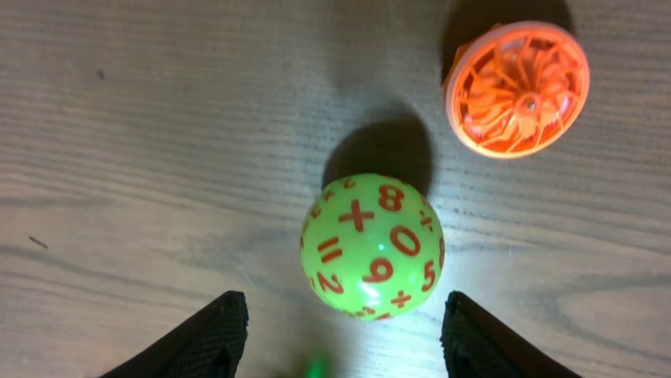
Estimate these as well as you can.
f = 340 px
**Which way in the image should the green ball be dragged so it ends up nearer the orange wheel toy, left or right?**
right

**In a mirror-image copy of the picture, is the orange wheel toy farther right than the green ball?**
no

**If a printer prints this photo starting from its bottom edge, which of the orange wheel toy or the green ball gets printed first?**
the green ball

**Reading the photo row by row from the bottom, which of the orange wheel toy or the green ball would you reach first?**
the green ball

